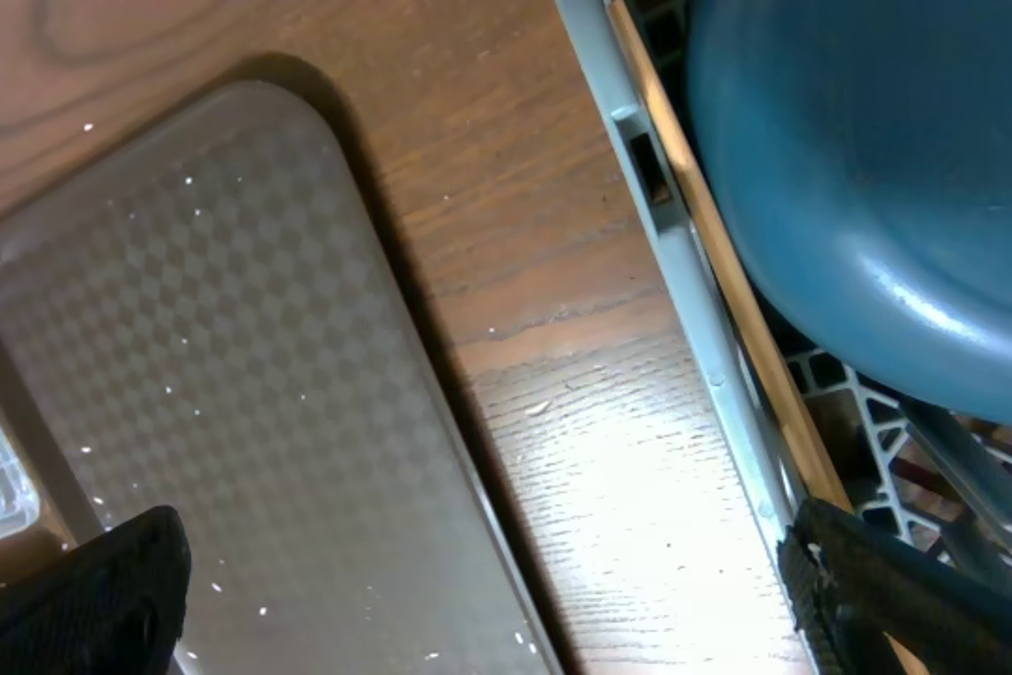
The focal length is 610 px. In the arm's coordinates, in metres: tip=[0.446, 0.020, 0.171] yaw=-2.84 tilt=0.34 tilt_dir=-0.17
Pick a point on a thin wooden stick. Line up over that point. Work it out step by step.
Thin wooden stick: pixel (754, 347)
Where the gripper would land: (605, 307)
Error right in the picture ≈ 0.051 m
Error up in the picture ≈ 0.007 m, ignoring height (the point only appears below the landing spot because of the viewpoint)
Picture right, in the arm's axes = (cos(yaw), sin(yaw)) = (cos(-2.84), sin(-2.84)) = (-0.955, -0.297)
Picture up, in the arm's axes = (-sin(yaw), cos(yaw)) = (0.297, -0.955)
Move = error right * picture right + error up * picture up = 0.051 * (-0.955, -0.297) + 0.007 * (0.297, -0.955) = (-0.047, -0.022) m
Goal = tip + move = (0.446, 0.020) + (-0.047, -0.022) = (0.399, -0.002) m
Distance to move = sqrt((-0.047)^2 + (-0.022)^2) = 0.052 m
Lined up already (within 0.02 m)? 0.052 >= 0.02, so no
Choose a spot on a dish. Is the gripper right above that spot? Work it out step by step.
Dish: pixel (894, 209)
Where the gripper would land: (605, 307)
Error right in the picture ≈ 0.072 m
Error up in the picture ≈ 0.051 m
Picture right, in the arm's axes = (cos(yaw), sin(yaw)) = (cos(-2.84), sin(-2.84)) = (-0.955, -0.297)
Picture up, in the arm's axes = (-sin(yaw), cos(yaw)) = (0.297, -0.955)
Move = error right * picture right + error up * picture up = 0.072 * (-0.955, -0.297) + 0.051 * (0.297, -0.955) = (-0.054, -0.070) m
Goal = tip + move = (0.446, 0.020) + (-0.054, -0.070) = (0.392, -0.050) m
Distance to move = sqrt((-0.054)^2 + (-0.070)^2) = 0.088 m
Lined up (within 0.02 m)? 0.088 >= 0.02, so no
